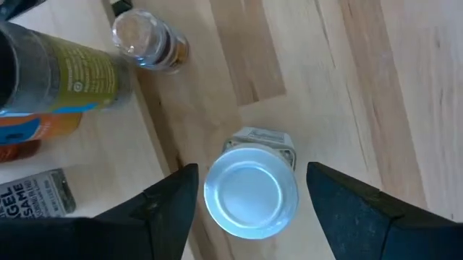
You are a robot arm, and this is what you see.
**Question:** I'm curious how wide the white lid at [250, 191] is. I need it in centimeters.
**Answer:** 4.3 cm

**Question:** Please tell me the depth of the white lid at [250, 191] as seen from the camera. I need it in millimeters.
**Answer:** Depth: 106 mm.

